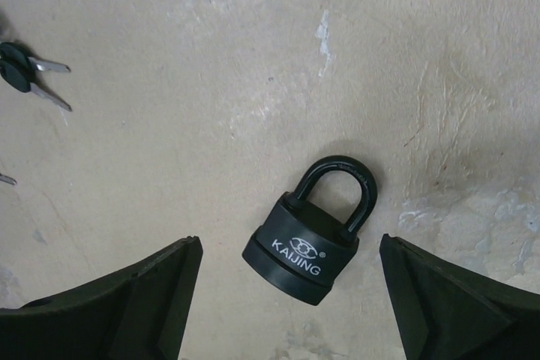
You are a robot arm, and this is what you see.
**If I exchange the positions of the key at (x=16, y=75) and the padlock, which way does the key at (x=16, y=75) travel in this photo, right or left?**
right

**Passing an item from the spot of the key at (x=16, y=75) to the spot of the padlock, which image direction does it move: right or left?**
right

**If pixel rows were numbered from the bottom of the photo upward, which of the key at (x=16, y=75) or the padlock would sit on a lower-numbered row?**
the padlock

